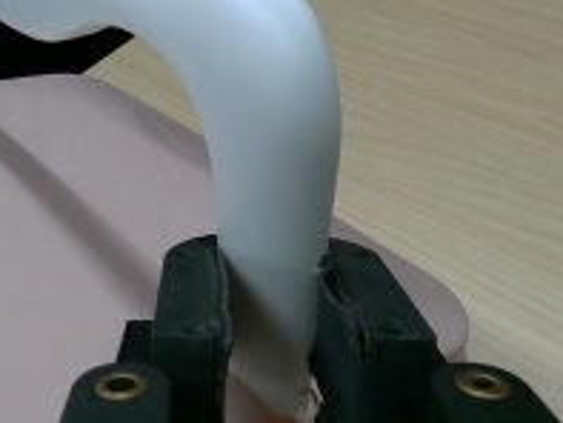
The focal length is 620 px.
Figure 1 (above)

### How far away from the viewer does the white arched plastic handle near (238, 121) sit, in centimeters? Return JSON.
{"result_cm": 8.4}

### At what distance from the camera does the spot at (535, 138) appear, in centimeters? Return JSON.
{"result_cm": 41.3}

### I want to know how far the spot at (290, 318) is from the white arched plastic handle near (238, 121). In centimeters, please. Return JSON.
{"result_cm": 3.3}

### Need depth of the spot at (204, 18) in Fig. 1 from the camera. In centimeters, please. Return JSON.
{"result_cm": 8.0}

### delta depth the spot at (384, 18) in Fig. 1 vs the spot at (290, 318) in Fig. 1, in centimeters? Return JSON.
{"result_cm": 44.3}

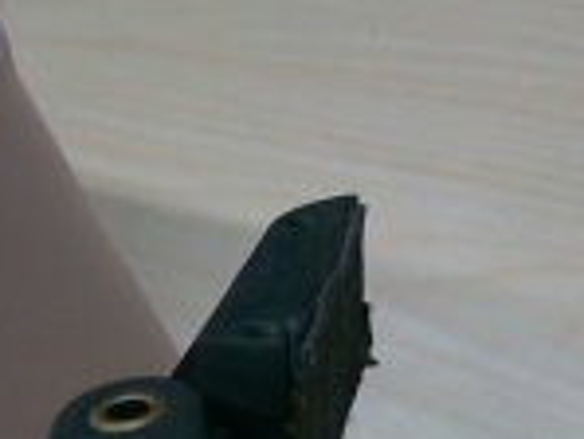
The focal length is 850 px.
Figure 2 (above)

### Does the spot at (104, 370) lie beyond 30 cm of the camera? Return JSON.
{"result": false}

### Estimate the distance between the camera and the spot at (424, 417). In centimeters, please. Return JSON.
{"result_cm": 22.1}

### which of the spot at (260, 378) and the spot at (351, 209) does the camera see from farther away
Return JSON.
{"result": "spot at (351, 209)"}

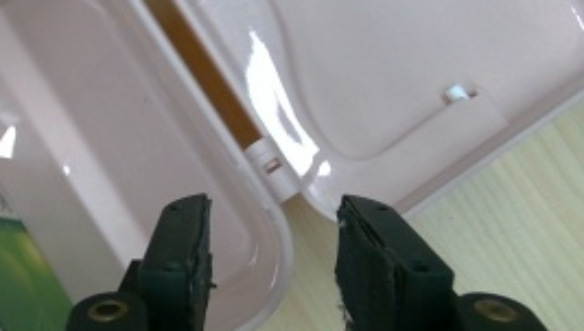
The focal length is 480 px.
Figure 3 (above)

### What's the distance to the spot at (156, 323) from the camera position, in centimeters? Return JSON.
{"result_cm": 7.4}

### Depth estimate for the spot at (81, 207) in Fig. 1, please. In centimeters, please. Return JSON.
{"result_cm": 17.0}

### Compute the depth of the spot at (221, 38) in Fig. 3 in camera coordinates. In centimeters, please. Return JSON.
{"result_cm": 16.4}

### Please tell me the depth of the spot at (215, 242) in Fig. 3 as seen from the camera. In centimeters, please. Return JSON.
{"result_cm": 26.0}

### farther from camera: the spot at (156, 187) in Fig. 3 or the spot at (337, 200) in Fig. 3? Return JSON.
{"result": "spot at (156, 187) in Fig. 3"}

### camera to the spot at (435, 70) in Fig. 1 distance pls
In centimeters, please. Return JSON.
{"result_cm": 48.0}

